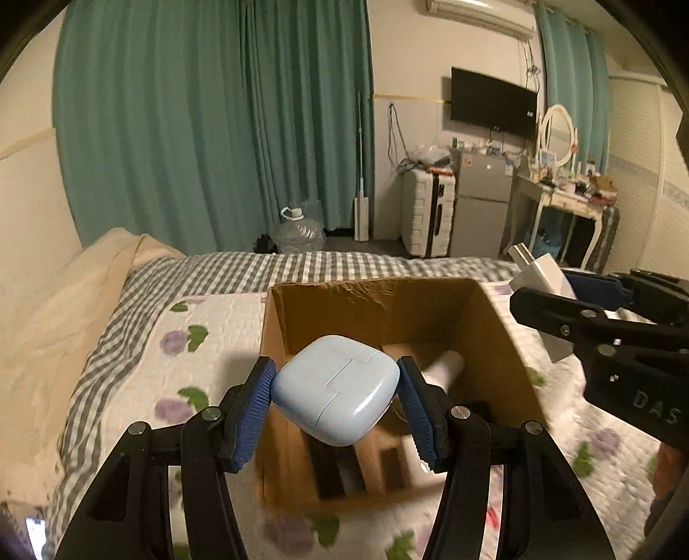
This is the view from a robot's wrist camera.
closer: the open cardboard box @ <507, 344> or the pale blue earbud case @ <336, 387> ... The pale blue earbud case.
the spot at <399, 416> depth (from camera) ... 250 millimetres.
range to the checked bedspread @ <302, 263> ... 448 millimetres.
the pale blue earbud case @ <336, 387> to the checked bedspread @ <302, 263> straight line ... 366 millimetres.
lens-to-spot at <404, 517> distance ... 178 millimetres.
the spot at <431, 309>-the spot at <451, 165> closer to camera ... The spot at <431, 309>.
distance from camera to the spot at <426, 360> ... 304 millimetres.
measured depth of the spot at <308, 222> ... 1498 millimetres.
